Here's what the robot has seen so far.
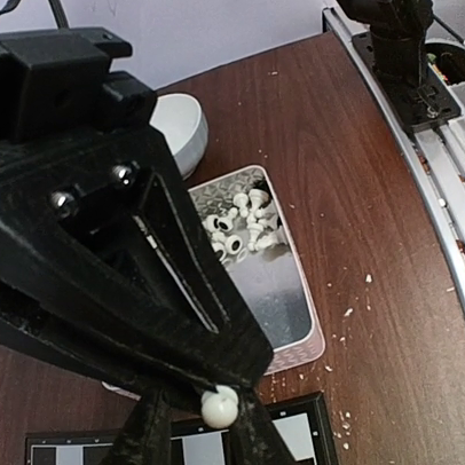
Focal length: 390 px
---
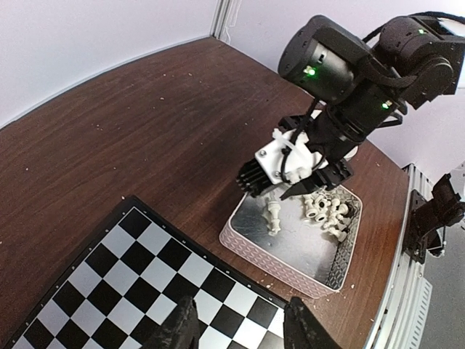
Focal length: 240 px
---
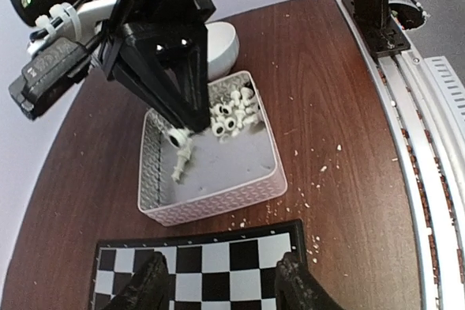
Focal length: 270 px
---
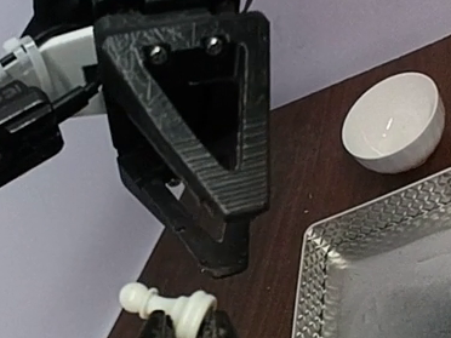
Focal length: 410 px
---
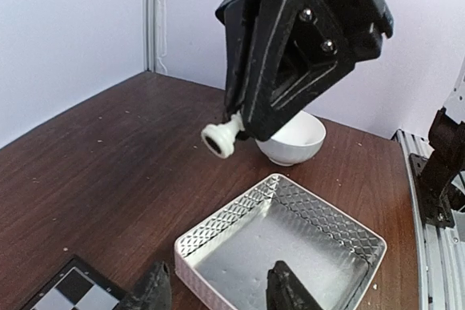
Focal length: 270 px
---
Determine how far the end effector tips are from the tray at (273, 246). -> around 22.6 centimeters
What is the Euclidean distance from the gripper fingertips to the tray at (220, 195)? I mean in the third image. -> around 17.3 centimeters
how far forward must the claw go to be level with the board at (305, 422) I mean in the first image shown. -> around 8.5 centimeters
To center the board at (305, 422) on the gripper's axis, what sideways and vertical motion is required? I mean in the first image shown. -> right 7.4 centimeters, then down 14.4 centimeters
